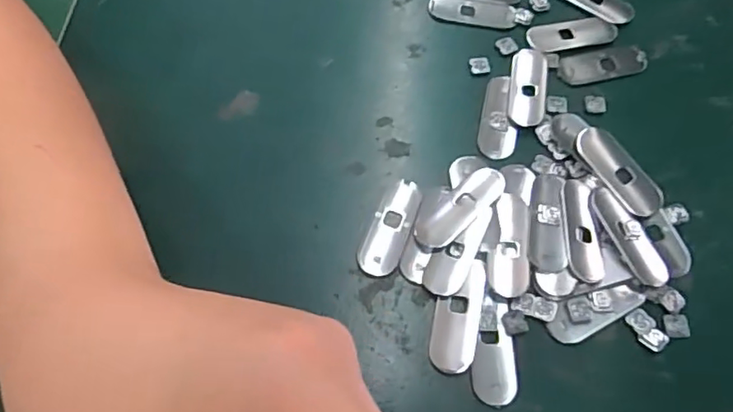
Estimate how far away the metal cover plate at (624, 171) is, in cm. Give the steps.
Endpoints: (581, 130), (656, 212)
Physical size ≈ 5.4 cm
Apparent size = √((656 − 581)² + (212 − 130)²) = 111 px
Focal length ≈ 580 px
Depth = focal length × physical size ÷ apparent size = 580 × 5.4 ÷ 111 = 28.2 cm
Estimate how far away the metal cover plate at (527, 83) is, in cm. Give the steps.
Endpoints: (530, 49), (525, 127)
Physical size ≈ 4.1 cm
Apparent size = √((530 − 525)² + (127 − 49)²) = 78 px
Depth = focal length × physical size ÷ apparent size = 580 × 4.1 ÷ 78 = 30.5 cm
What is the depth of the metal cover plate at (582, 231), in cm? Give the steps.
Endpoints: (574, 179), (589, 283)
Physical size ≈ 4.9 cm
Apparent size = √((589 − 574)² + (283 − 179)²) = 105 px
Depth = focal length × physical size ÷ apparent size = 580 × 4.9 ÷ 105 = 27.1 cm
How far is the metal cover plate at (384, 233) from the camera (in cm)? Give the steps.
Endpoints: (408, 181), (371, 276)
Physical size ≈ 4.7 cm
Apparent size = √((408 − 371)² + (276 − 181)²) = 102 px
Depth = focal length × physical size ÷ apparent size = 580 × 4.7 ÷ 102 = 26.7 cm
